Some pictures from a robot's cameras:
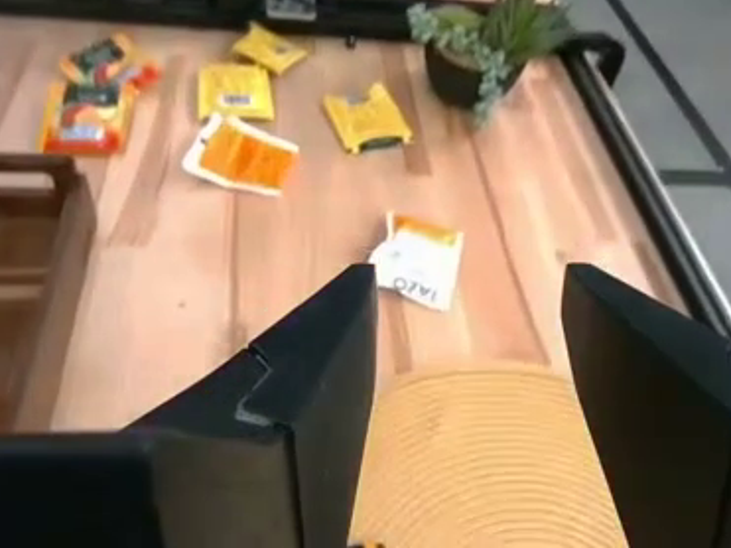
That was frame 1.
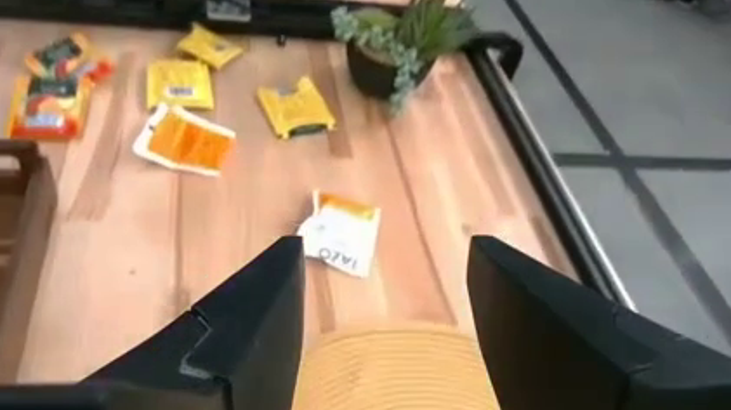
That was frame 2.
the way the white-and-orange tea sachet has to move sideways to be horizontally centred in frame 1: right.
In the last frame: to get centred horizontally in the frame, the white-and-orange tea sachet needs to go right.
